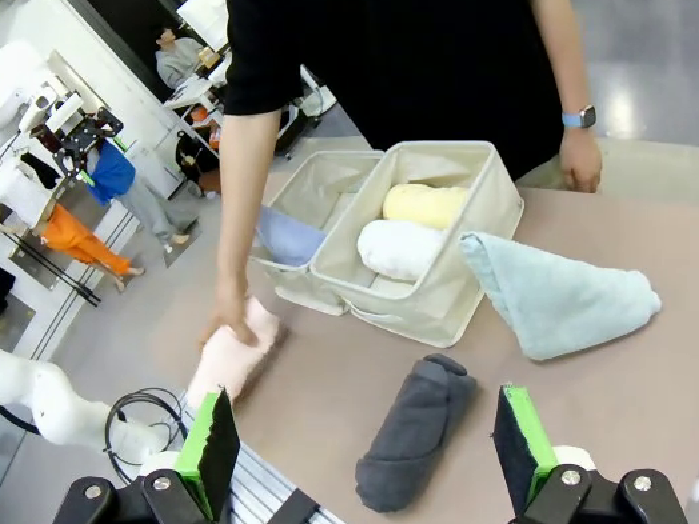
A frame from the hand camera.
How much farther from the camera is the surface at (x=22, y=224) than the surface at (x=35, y=75)?
Answer: 267.6 centimeters
Which is nearest the camera out of the surface at (x=367, y=384) and the surface at (x=70, y=344)?
Answer: the surface at (x=367, y=384)
Tell me the distance from the camera to the surface at (x=388, y=311).
Answer: 65.2 centimeters
Compute the depth of the surface at (x=182, y=412) in camera coordinates.
Answer: 110.4 centimeters
At what distance from the camera does the surface at (x=634, y=523) appear?
Answer: 8.0 centimeters
Compute the norm of the vector from the surface at (x=388, y=311) to the surface at (x=70, y=344).
Answer: 411.6 centimeters
